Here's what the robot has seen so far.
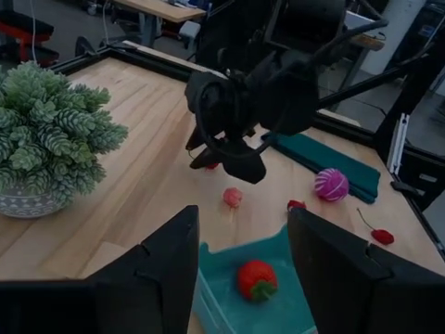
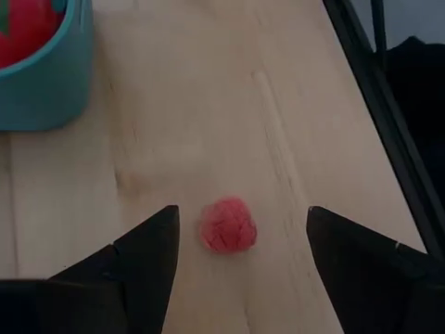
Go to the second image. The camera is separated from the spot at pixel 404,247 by 0.07 m.
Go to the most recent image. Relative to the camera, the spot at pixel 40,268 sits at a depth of 0.13 m.
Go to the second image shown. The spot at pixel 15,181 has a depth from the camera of 0.14 m.
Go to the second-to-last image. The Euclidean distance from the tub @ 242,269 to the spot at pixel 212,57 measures 2.01 m.
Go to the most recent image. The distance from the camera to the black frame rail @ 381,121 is 0.19 m.
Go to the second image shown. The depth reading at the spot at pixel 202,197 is 0.15 m.
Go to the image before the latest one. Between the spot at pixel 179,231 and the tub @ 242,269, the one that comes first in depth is the spot at pixel 179,231.
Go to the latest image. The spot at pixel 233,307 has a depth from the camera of 0.14 m.
